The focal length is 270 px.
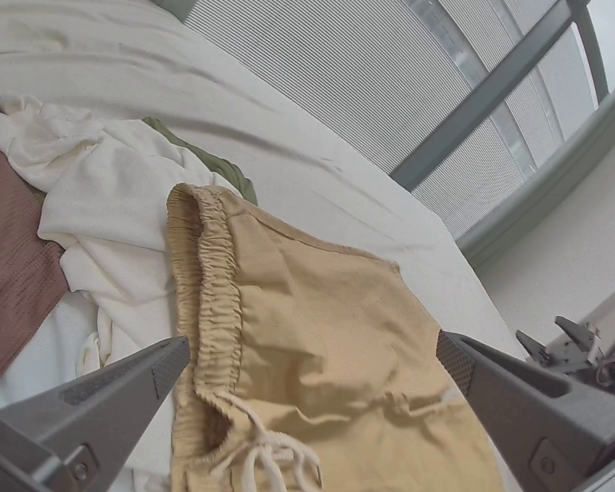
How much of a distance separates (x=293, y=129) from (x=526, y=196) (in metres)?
1.668

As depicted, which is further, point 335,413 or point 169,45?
point 169,45

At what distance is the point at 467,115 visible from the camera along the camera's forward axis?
115.7cm

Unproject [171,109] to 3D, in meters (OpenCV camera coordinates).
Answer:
(-0.205, -0.199, 0.336)

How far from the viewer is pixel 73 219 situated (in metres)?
0.132

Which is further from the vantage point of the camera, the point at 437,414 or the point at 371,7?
the point at 371,7

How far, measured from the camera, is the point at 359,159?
100.8 centimetres

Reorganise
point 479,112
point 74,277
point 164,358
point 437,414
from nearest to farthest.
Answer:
point 164,358
point 74,277
point 437,414
point 479,112

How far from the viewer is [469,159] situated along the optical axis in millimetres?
1327

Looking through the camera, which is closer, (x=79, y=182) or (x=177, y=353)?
(x=177, y=353)

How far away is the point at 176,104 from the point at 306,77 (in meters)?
0.867

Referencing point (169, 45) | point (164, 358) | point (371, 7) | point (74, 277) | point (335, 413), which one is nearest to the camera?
point (164, 358)

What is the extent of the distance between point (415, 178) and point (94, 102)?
1.417 metres

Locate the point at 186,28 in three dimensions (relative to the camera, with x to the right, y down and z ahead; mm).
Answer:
(-426, -733, 677)

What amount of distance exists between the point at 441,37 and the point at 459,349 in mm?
1438

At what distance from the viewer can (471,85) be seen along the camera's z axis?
3.668 feet

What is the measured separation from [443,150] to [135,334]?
1.480 metres

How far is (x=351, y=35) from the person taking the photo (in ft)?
2.994

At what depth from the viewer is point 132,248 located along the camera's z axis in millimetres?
150

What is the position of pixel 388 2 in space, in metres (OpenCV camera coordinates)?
(0.354, -1.022, 0.816)

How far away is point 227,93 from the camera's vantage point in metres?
0.526

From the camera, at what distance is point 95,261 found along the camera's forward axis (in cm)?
13.3

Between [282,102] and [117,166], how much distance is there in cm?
77.1
